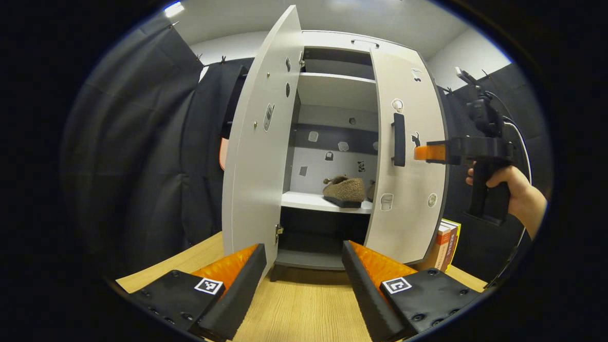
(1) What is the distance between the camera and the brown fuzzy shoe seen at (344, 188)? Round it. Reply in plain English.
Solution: The camera sees the brown fuzzy shoe seen at (344, 188) at a depth of 42 cm.
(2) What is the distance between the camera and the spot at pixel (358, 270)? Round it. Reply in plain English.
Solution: The camera sees the spot at pixel (358, 270) at a depth of 9 cm.
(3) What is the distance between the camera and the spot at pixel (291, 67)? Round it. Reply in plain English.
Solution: The camera sees the spot at pixel (291, 67) at a depth of 34 cm.
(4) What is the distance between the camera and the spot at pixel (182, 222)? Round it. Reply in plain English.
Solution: The camera sees the spot at pixel (182, 222) at a depth of 78 cm.
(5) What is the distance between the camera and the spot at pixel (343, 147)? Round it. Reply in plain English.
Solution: The camera sees the spot at pixel (343, 147) at a depth of 69 cm.
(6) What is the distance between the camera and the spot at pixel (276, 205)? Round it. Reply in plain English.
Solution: The camera sees the spot at pixel (276, 205) at a depth of 38 cm.
